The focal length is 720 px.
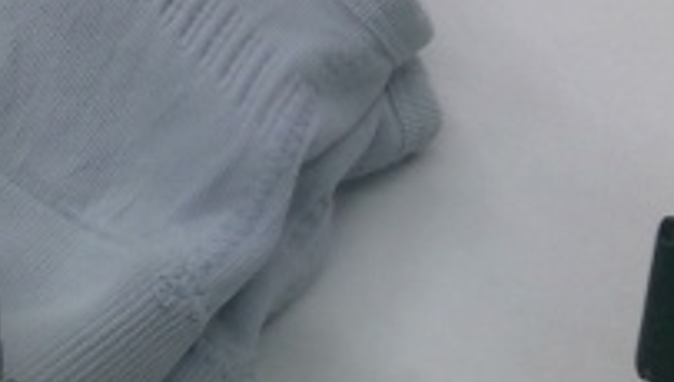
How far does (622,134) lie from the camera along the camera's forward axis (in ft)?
0.621

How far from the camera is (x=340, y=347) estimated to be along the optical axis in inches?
6.11

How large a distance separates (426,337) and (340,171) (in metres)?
0.040

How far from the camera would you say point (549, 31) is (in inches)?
8.52

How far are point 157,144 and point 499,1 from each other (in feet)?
0.425

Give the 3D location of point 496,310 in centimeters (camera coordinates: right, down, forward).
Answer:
(3.4, 2.6, 15.9)

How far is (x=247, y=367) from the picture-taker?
0.149 meters

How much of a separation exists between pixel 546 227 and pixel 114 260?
0.323 feet

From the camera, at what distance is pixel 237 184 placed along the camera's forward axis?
136 millimetres

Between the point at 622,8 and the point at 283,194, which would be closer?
the point at 283,194

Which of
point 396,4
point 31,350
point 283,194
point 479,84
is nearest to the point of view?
point 31,350

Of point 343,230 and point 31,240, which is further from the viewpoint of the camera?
point 343,230

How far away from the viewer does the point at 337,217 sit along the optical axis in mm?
177

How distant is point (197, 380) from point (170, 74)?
62 mm

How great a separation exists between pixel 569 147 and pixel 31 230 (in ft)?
0.425

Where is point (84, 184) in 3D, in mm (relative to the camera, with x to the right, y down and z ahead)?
(-51, -1, 140)

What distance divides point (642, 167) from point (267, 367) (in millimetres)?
102

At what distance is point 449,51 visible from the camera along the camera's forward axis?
8.41 inches

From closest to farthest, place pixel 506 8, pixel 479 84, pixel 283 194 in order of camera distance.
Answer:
1. pixel 283 194
2. pixel 479 84
3. pixel 506 8

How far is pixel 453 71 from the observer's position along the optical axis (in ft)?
0.683

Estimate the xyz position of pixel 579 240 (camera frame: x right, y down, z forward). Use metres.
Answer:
(0.054, 0.011, 0.170)

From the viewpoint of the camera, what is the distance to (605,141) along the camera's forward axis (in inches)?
7.42

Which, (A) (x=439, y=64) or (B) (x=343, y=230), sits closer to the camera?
(B) (x=343, y=230)
